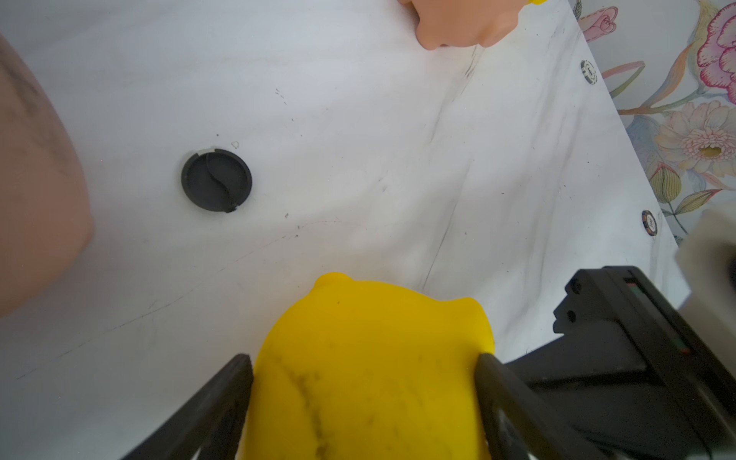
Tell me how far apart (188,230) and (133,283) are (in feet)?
0.11

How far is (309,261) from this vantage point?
0.17m

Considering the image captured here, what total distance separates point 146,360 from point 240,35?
19.4cm

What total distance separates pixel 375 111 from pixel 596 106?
1.399 feet

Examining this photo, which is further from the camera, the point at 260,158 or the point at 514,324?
the point at 514,324

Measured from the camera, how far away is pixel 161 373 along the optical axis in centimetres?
12.7

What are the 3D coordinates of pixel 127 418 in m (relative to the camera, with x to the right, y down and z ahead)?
(-0.110, 0.084, 0.119)

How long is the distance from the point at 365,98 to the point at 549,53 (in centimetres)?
35.1

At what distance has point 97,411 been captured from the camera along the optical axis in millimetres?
115

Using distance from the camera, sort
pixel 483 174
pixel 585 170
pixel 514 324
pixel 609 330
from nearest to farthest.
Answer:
pixel 609 330, pixel 514 324, pixel 483 174, pixel 585 170

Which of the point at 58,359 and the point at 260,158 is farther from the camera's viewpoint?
the point at 260,158

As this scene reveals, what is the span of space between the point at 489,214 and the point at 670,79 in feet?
1.62

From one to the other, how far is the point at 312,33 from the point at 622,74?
604 mm

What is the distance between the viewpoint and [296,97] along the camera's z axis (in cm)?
18.8

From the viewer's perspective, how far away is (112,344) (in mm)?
122

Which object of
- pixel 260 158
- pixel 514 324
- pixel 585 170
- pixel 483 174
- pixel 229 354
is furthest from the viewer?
pixel 585 170

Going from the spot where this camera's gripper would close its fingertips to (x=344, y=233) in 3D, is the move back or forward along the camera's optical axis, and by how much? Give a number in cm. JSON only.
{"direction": "forward", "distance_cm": 8.9}

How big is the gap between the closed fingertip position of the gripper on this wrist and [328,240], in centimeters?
9.5

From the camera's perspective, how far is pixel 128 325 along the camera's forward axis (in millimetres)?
125

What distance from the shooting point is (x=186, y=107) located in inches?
6.12

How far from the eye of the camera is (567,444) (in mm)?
59

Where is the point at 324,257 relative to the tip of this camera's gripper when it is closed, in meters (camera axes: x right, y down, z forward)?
(-0.027, -0.030, 0.079)

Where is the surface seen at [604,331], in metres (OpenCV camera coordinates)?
(0.100, 0.042, 0.107)

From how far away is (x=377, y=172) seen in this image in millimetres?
206

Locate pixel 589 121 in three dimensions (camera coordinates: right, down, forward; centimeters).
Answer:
(34.6, -14.8, 39.5)

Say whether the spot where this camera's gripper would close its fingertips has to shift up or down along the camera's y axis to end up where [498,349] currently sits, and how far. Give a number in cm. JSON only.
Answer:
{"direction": "down", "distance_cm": 5.2}
